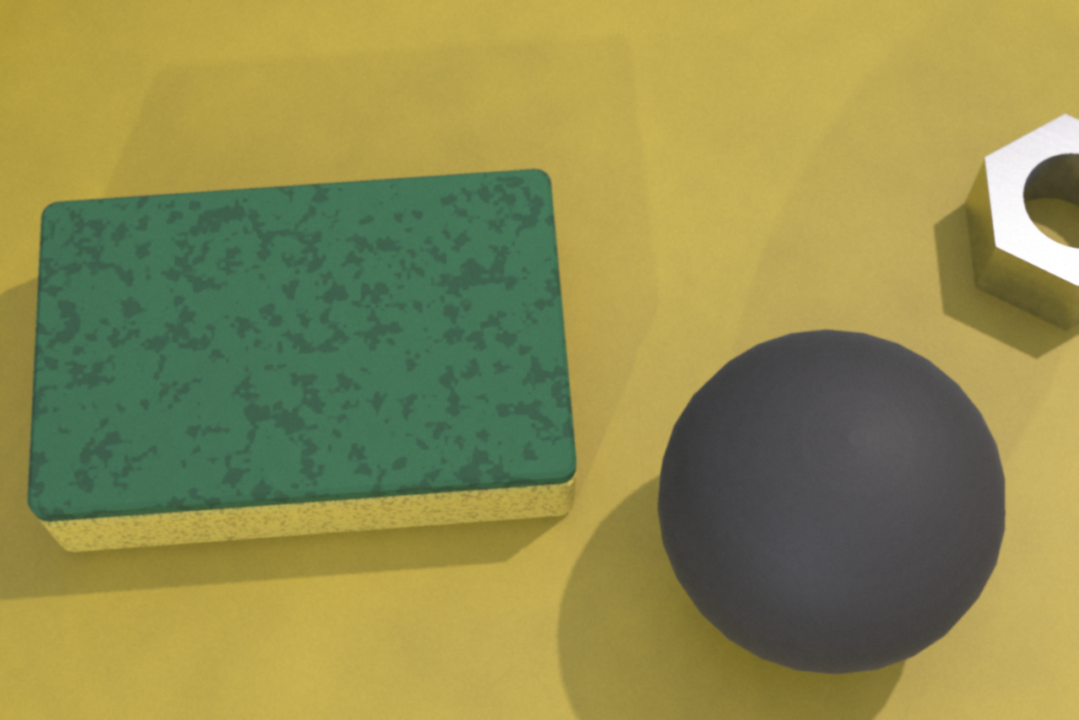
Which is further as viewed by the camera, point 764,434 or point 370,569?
point 370,569

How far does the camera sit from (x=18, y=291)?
0.388 m

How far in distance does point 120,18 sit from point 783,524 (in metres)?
0.219

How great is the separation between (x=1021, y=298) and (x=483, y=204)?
4.82 inches

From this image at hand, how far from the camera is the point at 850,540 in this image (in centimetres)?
29.9

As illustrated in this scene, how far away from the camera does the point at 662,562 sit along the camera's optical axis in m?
0.361

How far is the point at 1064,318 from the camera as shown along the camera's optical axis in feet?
1.242

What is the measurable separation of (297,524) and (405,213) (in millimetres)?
70

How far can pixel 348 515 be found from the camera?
1.159 ft

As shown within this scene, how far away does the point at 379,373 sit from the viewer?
0.350 metres

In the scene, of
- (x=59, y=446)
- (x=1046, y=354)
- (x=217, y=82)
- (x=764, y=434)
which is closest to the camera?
(x=764, y=434)

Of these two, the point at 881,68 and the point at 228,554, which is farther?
the point at 881,68

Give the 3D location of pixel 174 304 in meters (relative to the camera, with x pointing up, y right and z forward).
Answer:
(0.012, -0.077, 0.357)

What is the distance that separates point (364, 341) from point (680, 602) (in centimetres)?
8.6

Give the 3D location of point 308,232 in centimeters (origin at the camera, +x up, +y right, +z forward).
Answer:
(2.7, -4.9, 36.4)

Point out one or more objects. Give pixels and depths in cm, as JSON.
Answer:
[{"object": "sponge", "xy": [300, 361], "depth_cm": 35.1}]

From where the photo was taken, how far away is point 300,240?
0.363 meters

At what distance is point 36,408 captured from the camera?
0.347 metres
